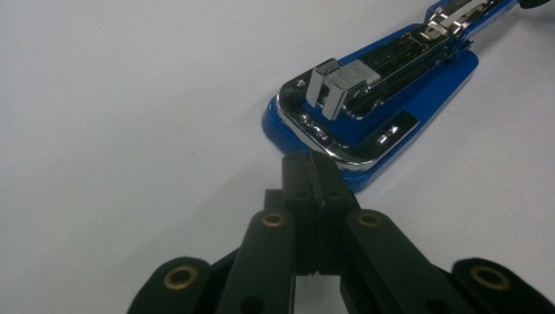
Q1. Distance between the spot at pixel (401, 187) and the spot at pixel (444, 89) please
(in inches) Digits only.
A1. 2.5

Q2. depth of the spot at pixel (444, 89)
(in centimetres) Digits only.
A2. 14.9

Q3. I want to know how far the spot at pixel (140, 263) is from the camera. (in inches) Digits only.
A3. 3.8

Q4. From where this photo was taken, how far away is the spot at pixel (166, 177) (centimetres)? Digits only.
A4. 11.4

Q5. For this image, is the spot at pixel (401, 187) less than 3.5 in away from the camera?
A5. no

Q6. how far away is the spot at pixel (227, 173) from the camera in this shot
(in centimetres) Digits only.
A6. 11.9

